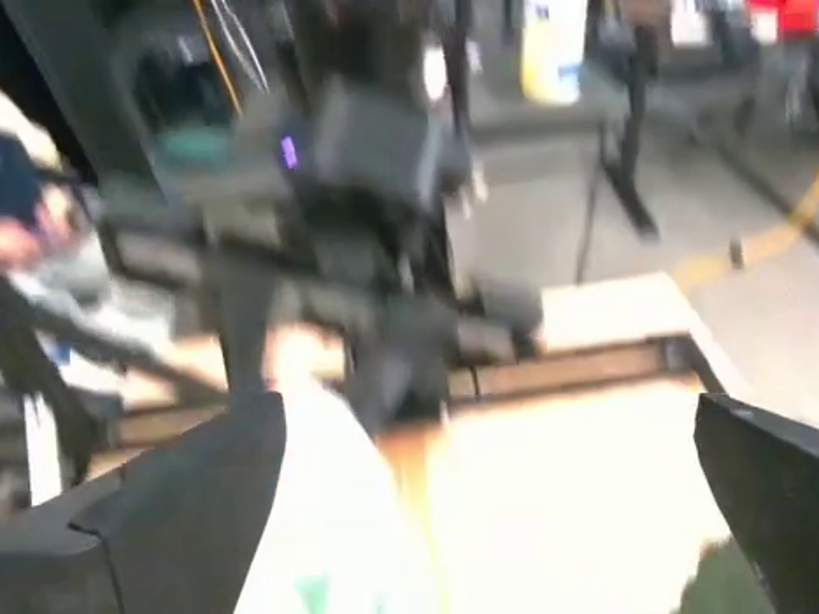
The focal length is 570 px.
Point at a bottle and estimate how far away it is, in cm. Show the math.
Pixel: (553, 34)
Edge pixels: (521, 52), (583, 52)
Size in the image = 583 − 521 = 62 px
True size ≈ 10.7 cm
Depth = focal length × true size ÷ size in the image = 570 × 10.7 ÷ 62 = 98.4 cm
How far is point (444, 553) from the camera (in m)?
0.547
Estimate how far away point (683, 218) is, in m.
2.561
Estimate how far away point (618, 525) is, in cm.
55.6
